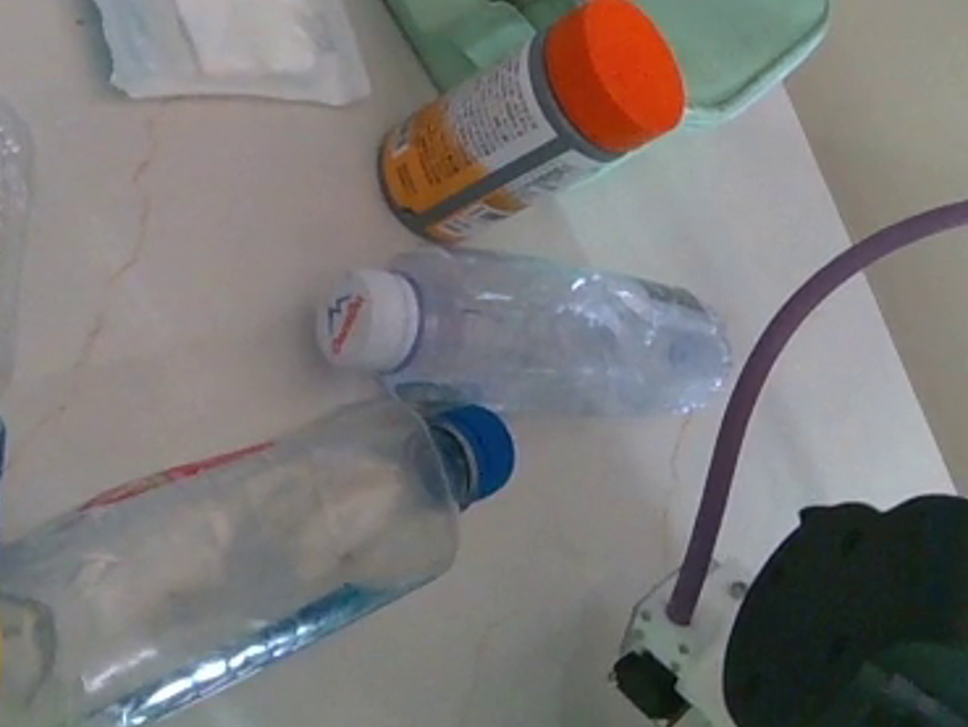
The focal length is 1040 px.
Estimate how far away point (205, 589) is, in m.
0.23
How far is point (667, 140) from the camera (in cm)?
55.4
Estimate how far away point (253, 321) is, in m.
0.33
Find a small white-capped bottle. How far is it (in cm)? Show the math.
Location: (552, 339)
Endpoints: (518, 414), (532, 257)
Size in the image = √((532 − 518)² + (414 − 257)²) = 158 px
Real size ≈ 5.5 cm
Distance from the camera = focal length × real size / size in the image = 1040 × 5.5 / 158 = 36.2 cm
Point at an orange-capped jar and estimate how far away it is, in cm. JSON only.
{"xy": [512, 135], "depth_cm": 34.9}
